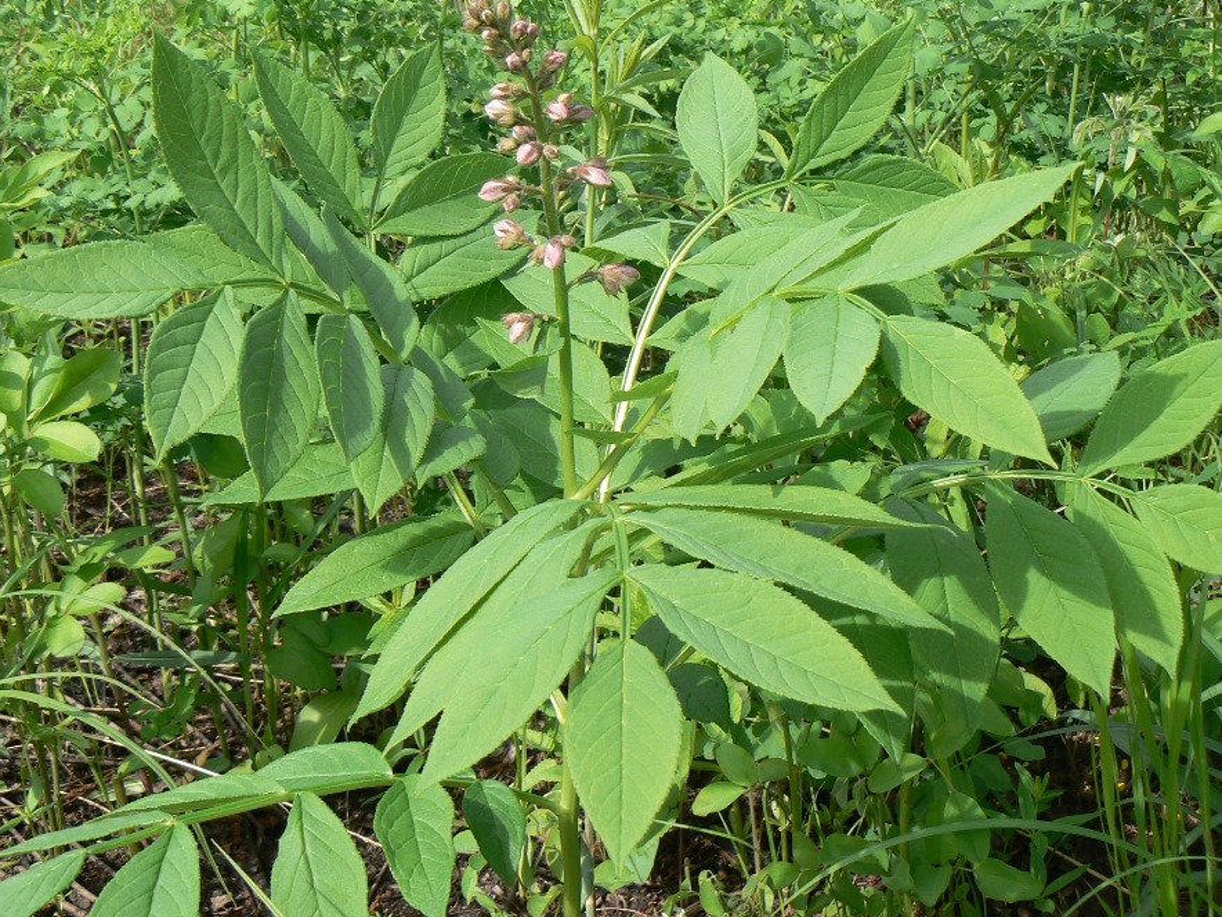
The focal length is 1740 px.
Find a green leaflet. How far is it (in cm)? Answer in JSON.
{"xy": [784, 559], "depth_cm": 40.2}
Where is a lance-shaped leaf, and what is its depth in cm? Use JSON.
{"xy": [763, 635], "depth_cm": 38.3}
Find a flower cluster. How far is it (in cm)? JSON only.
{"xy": [535, 143], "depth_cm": 44.6}
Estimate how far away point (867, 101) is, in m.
0.516
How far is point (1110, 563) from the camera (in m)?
0.452
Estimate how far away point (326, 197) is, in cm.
49.8
